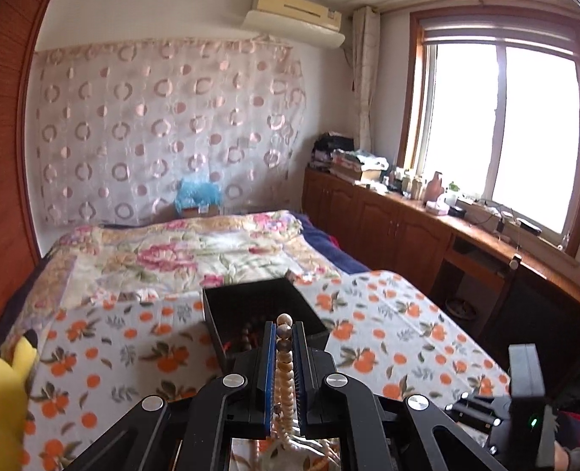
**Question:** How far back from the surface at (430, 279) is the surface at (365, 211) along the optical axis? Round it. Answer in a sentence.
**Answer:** The camera's distance to the surface at (365, 211) is greater than its distance to the surface at (430, 279) by 0.5 m.

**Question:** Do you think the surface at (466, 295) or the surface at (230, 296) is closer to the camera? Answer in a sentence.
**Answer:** Of the surface at (230, 296) and the surface at (466, 295), the one nearer the lens is the surface at (230, 296).

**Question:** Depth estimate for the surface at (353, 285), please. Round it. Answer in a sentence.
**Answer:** In camera coordinates, the surface at (353, 285) has a depth of 0.5 m.

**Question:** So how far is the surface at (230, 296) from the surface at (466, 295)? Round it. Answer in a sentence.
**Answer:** The 3D distance between the surface at (230, 296) and the surface at (466, 295) comes to 1.7 m.

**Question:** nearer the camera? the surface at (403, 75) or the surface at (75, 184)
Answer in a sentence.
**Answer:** Comparing how far the surface at (403, 75) and the surface at (75, 184) are from the camera, the nearer is the surface at (75, 184).

